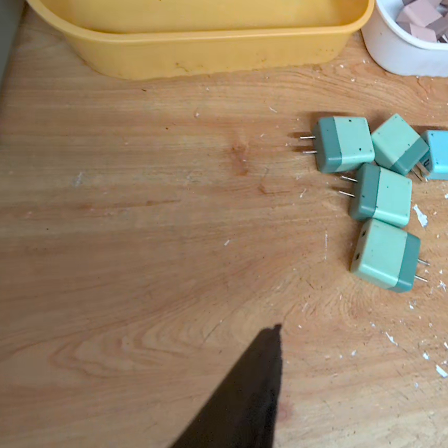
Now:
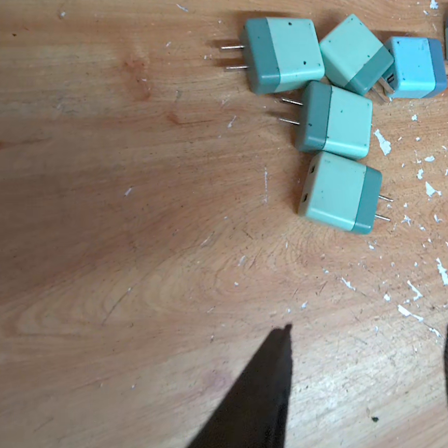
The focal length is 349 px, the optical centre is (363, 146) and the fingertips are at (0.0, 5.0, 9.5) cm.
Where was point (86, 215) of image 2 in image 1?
[197, 258]
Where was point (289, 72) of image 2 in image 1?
[348, 156]
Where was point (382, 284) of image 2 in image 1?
[421, 343]
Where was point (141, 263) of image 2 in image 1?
[231, 300]
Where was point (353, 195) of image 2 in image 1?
[397, 256]
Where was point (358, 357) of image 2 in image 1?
[400, 410]
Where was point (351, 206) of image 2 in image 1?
[395, 265]
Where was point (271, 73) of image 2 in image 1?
[335, 157]
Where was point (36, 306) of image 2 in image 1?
[157, 326]
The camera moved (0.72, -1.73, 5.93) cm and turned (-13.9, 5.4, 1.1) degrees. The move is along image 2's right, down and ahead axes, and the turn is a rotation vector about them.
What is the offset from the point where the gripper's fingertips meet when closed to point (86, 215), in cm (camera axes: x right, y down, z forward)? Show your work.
Match in image 1: (197, 258)
Lens distortion: small
Without the rotation = (197, 258) rotated by (13.9, -5.4, -1.1) degrees = (165, 176)
Parallax in x = 165 - 86 = 79 px
Pixels from centre = 165 - 363 = -198 px
Depth = (focal length * move right - pixels from centre * move ahead) / parallax = (349 * 0.72 - (-198) * 5.93) / 79 = (251.28 - (-1174.14)) / 79 = 1425.42 / 79 = 18.0 cm
Right of the camera: about -14.3 cm
Down from the camera: about 3.4 cm
Offset = (right, down, depth) - fingertips = (-14.3, 3.4, 18.0) - (0.0, 5.0, 9.5) = (-14.3, -1.6, 8.5) cm
Would the fingertips close on that exact spot? no
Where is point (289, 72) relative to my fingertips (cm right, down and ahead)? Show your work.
Match in image 1: (348, 156)
Lens distortion: small
Without the rotation = (348, 156) rotated by (13.9, -5.4, -1.1) degrees = (313, 70)
Parallax in x = 313 - 289 = 24 px
Pixels from centre = 313 - 363 = -50 px
Depth = (focal length * move right - pixels from centre * move ahead) / parallax = (349 * 0.72 - (-50) * 5.93) / 24 = (251.28 - (-296.5)) / 24 = 547.78 / 24 = 22.8 cm
Right of the camera: about -4.9 cm
Down from the camera: about -4.5 cm
Offset = (right, down, depth) - fingertips = (-4.9, -4.5, 22.8) - (0.0, 5.0, 9.5) = (-4.9, -9.5, 13.3) cm
Would the fingertips close on that exact spot? no
